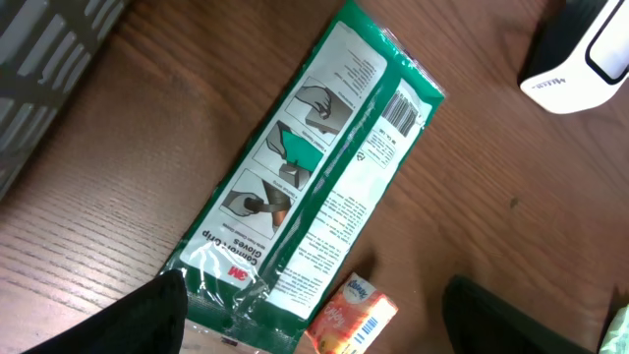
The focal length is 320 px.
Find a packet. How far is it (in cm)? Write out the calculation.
Position in the image: (260, 251)
Opposite edges: (213, 330), (401, 48)
Span in the image = √((401 - 213)² + (330 - 48)²) = 339 px
Actual span ≈ 30.2 cm
Distance = focal length × actual span / span in the image = 320 × 30.2 / 339 = 28.5 cm
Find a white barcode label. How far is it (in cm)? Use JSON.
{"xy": [400, 112], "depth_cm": 30.7}
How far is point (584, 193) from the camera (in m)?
0.453
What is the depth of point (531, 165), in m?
0.405
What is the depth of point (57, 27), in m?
0.138
